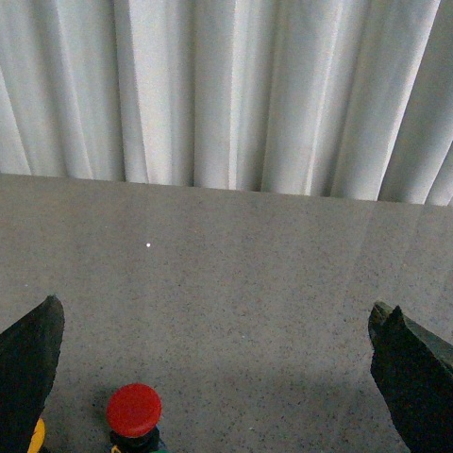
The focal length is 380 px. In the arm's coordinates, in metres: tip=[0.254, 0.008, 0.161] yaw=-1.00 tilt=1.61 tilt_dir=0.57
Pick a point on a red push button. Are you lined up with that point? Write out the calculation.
Red push button: pixel (133, 411)
Spot straight below the gripper: below the image
Error right in the image ≈ -0.035 m
Error up in the image ≈ 0.088 m
Image right, in the arm's axes = (cos(yaw), sin(yaw)) = (cos(-1.00), sin(-1.00)) = (0.540, -0.841)
Image up, in the arm's axes = (-sin(yaw), cos(yaw)) = (0.841, 0.540)
Move = error right · image right + error up · image up = -0.035 · (0.540, -0.841) + 0.088 · (0.841, 0.540) = (0.055, 0.077) m
New position = tip + move = (0.254, 0.008) + (0.055, 0.077) = (0.309, 0.085) m
Length of the move = √(0.055² + 0.077²) = 0.095 m
Lined up (within 0.02 m)? 0.095 ≥ 0.02, so no
